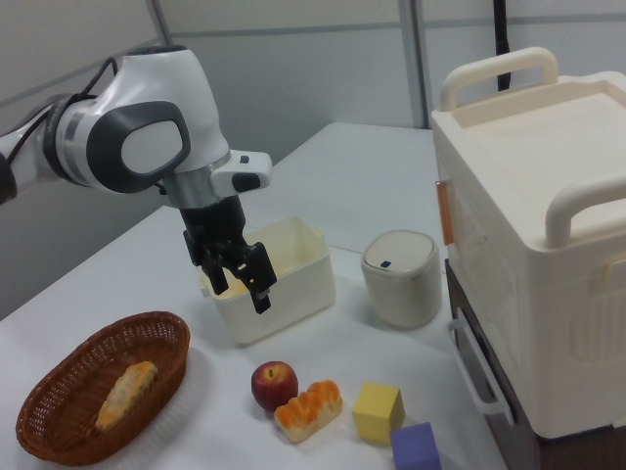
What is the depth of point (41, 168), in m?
0.656
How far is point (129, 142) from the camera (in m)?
0.589
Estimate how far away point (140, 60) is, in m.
0.619
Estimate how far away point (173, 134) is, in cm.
62.3
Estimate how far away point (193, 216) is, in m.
0.714
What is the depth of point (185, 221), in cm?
73.4
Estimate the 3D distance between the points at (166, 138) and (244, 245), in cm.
18.4
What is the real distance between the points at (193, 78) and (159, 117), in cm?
6.7
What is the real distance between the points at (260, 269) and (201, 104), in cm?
21.1
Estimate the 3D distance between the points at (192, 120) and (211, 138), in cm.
3.6
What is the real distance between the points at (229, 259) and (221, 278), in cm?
9.4
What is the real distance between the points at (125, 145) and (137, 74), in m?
0.083
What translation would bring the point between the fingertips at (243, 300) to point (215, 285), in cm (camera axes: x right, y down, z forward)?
-4.0, -1.9, 1.7
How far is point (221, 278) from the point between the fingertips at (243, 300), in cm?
4.8
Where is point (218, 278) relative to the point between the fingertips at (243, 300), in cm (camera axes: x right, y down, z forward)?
-3.7, -2.8, 1.8
